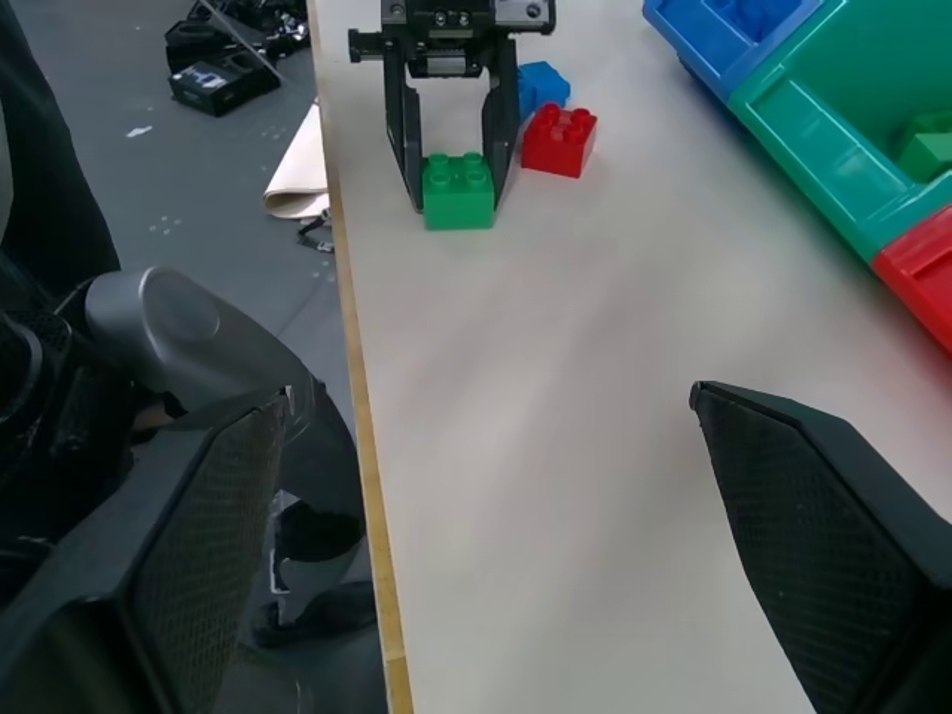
[INFO] the red block at pixel column 558, row 140 width estimate: 0.03 meters
[INFO] the blue block at pixel column 543, row 82 depth (from camera): 0.33 meters
[INFO] sensor-to-red block at pixel column 558, row 140 distance: 0.29 meters
